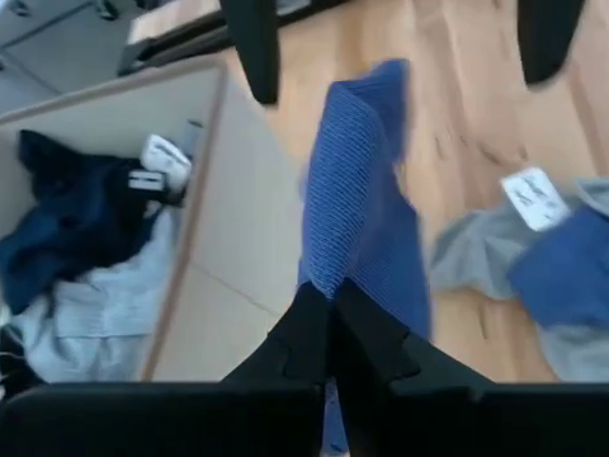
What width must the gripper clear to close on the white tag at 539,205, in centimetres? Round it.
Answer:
4 centimetres.
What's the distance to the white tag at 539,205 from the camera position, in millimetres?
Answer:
328 millimetres.
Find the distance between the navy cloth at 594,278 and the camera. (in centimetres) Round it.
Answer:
28 centimetres.
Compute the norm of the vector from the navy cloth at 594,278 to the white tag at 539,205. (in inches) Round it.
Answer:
3 inches.
